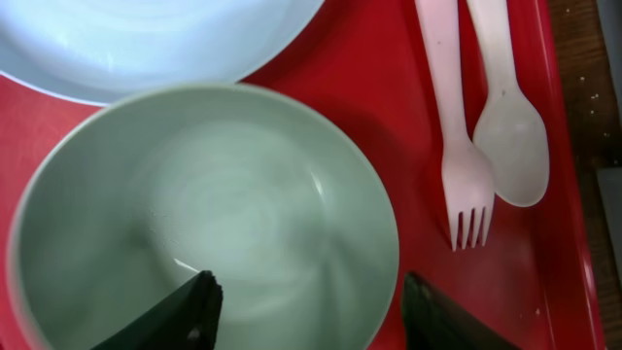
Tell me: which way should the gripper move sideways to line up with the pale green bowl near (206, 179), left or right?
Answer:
left
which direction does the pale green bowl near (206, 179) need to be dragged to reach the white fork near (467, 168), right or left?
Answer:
right
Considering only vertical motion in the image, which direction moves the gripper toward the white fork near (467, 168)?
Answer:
up
